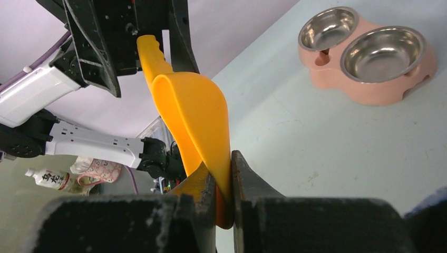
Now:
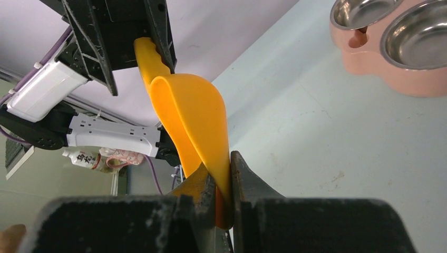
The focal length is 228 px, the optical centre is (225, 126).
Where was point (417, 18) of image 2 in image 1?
[366, 43]
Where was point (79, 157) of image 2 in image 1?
[45, 176]
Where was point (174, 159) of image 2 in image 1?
[156, 171]
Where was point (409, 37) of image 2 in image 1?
[362, 58]
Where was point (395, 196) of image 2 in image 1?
[361, 189]
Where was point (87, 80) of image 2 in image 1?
[80, 87]
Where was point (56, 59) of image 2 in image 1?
[50, 65]
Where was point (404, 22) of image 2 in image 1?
[357, 46]
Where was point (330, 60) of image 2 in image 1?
[300, 77]
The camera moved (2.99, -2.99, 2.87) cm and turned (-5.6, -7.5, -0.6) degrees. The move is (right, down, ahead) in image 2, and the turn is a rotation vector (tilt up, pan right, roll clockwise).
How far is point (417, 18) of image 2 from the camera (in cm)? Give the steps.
In image 1: (366, 43)
Lens distortion: small
With the camera's turn undone = (366, 43) rotated by (5.6, 7.5, 0.6) degrees = (420, 9)
Shift in y = 9 − 18 = -9 px, too small to triangulate
Depth by eye ≈ 36.9 cm
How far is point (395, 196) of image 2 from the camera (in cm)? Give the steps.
In image 1: (361, 189)
Lens distortion: small
With the camera's turn undone = (361, 189) rotated by (5.6, 7.5, 0.6) degrees = (401, 172)
Shift in y = 172 − 196 = -24 px
Pixels from centre = 172 − 126 = 46 px
Depth = (focal length × move down − pixels from centre × move ahead) ÷ shift = (228 × (-2.99) − 46 × 2.87) ÷ (-24) = (-681.72 − 132.02) ÷ (-24) = -813.74 ÷ (-24) = 33.9 cm
